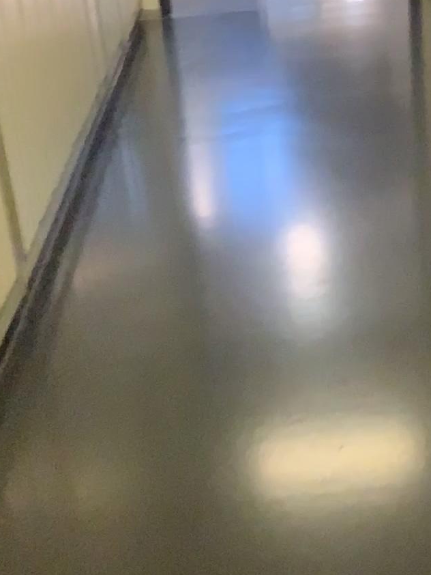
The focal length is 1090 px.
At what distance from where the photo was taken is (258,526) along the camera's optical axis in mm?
2416

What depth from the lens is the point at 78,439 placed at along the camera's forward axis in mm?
2841

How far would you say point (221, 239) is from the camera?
4.03 meters

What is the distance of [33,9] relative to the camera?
407 centimetres

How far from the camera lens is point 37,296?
3.67m

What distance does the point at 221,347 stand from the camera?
10.6 ft

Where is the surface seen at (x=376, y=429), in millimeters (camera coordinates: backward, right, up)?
(-2718, 401, -354)

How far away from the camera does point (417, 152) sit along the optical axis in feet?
15.4

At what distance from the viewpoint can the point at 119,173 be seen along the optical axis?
4823 mm

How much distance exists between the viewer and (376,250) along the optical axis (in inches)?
149
